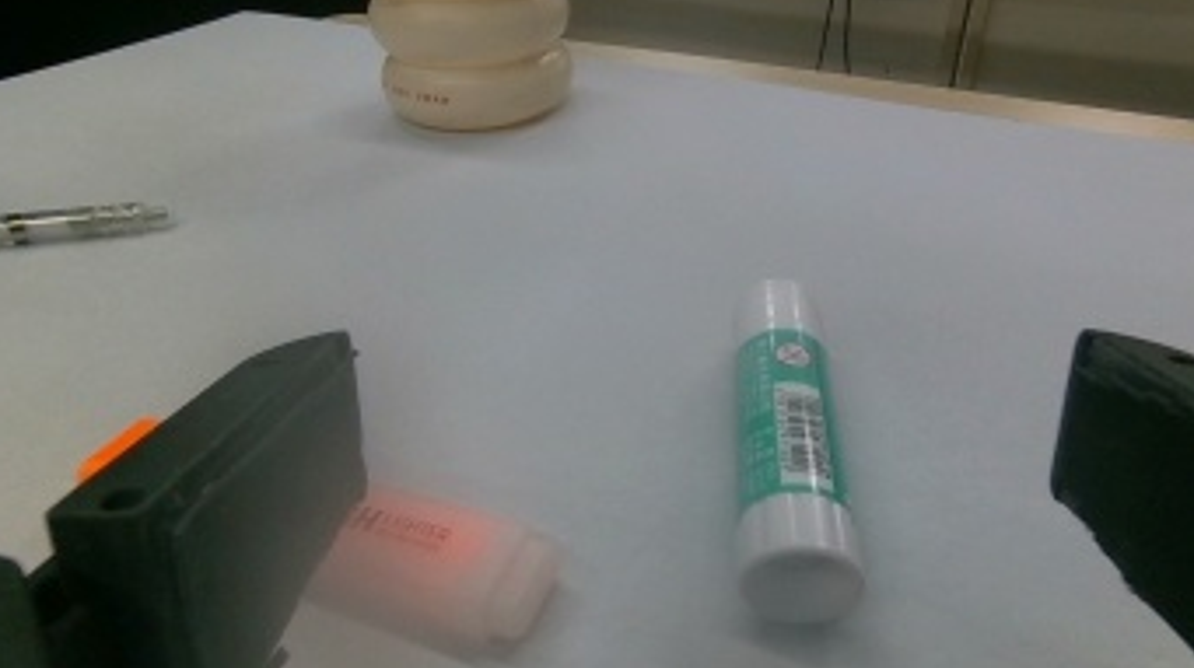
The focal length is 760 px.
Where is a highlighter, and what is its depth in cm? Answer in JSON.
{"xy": [432, 557], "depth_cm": 15.7}
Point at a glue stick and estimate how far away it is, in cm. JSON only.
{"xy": [793, 445], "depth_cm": 16.7}
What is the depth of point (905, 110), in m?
0.404
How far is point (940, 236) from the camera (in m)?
0.292
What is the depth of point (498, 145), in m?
0.375
